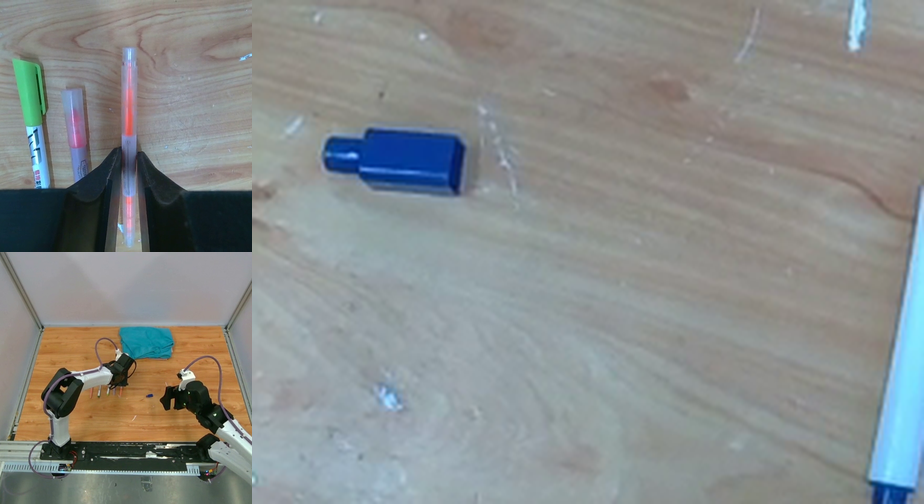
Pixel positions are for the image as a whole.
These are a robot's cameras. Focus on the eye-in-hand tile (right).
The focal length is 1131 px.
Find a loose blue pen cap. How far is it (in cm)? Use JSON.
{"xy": [398, 160], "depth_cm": 27.0}
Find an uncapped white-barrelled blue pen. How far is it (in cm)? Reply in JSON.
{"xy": [916, 314], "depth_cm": 24.3}
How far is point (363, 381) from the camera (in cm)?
28.0
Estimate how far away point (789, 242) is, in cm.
25.7
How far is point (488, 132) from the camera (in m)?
0.277
